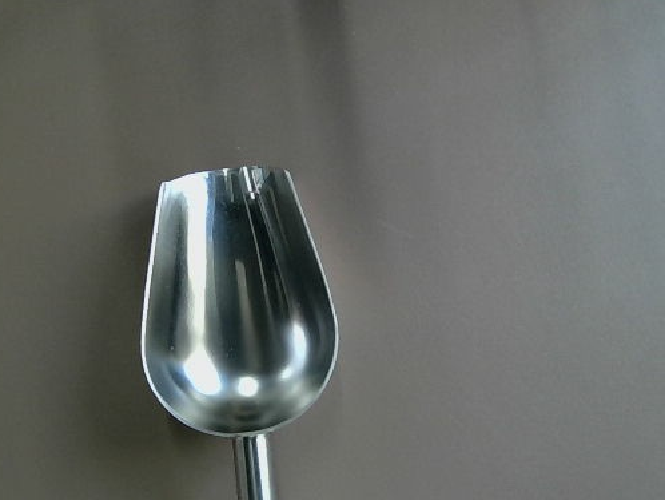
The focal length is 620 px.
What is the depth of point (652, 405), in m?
0.334
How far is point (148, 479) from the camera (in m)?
0.346
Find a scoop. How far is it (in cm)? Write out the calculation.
Location: (241, 321)
Edges: (153, 390), (308, 407)
Span in the image = √((308 − 153)² + (407 − 390)²) = 156 px
True span ≈ 7.7 cm
Depth = focal length × true span ÷ span in the image = 620 × 7.7 ÷ 156 = 30.6 cm
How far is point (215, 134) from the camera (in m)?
0.349
